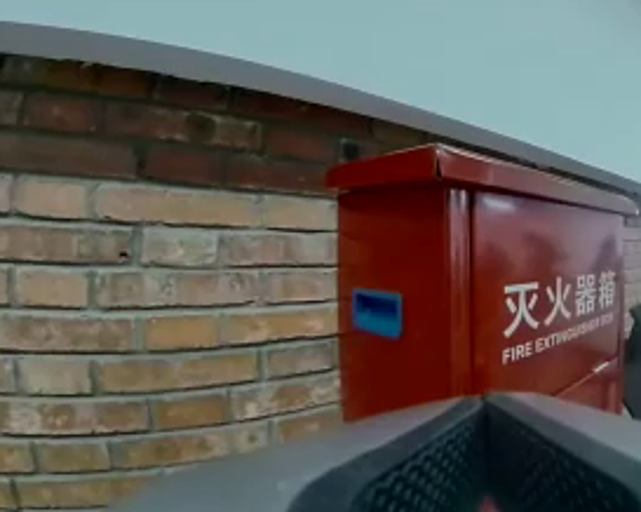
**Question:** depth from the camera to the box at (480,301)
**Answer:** Around 24.4 cm.

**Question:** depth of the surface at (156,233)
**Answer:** Around 53.8 cm.

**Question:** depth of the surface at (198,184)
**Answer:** Around 55.4 cm.

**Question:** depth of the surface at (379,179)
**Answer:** Around 28.2 cm.

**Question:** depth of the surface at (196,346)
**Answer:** Around 56.0 cm.

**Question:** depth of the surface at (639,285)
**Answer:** Around 107.0 cm.

